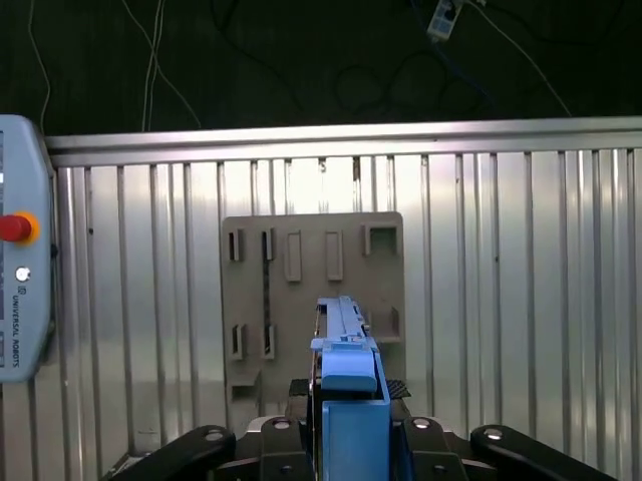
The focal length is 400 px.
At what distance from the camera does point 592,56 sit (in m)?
1.28

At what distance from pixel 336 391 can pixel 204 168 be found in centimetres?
39.3

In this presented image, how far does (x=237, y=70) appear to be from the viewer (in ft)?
4.30

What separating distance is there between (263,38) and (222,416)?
47.92 inches

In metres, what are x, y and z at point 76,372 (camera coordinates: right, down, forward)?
(-0.292, 0.154, 0.476)

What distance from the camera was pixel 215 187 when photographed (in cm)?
46.9

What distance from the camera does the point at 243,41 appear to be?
1307 millimetres

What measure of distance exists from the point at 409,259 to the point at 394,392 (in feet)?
1.10

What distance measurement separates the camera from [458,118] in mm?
1292

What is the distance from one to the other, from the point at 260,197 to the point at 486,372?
33.5cm

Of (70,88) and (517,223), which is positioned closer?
(517,223)

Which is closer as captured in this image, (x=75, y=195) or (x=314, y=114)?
(x=75, y=195)

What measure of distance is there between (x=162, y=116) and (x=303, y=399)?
138.5 centimetres

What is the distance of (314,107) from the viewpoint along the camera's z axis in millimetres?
1305

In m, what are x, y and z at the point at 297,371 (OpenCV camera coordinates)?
(-0.025, 0.147, 0.464)

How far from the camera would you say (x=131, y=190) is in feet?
1.54

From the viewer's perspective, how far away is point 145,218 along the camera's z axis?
18.55 inches

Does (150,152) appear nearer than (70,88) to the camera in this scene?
Yes

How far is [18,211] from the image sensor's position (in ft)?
1.42

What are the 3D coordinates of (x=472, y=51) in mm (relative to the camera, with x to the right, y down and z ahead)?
(502, -629, 1283)

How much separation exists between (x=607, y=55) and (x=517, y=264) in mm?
1259
